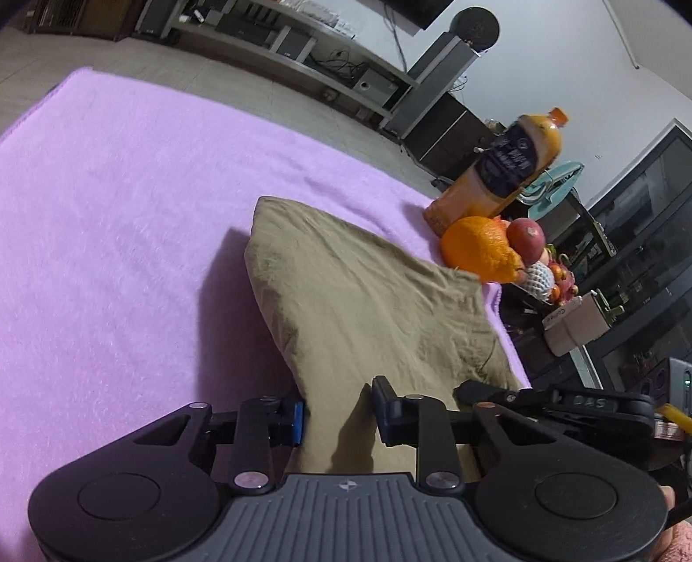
What's the camera's distance to the surface at (208, 283)? Report lengths in cm. ~21.1 centimetres
What's the camera's distance to the surface at (268, 176)? Report lengths in cm. ~33.7 centimetres
What's the camera's distance to the surface at (474, 367)? Report lengths in cm. ~20.7 centimetres
What's the camera's distance to the surface at (193, 384)? Report lengths in cm. ~16.3 centimetres
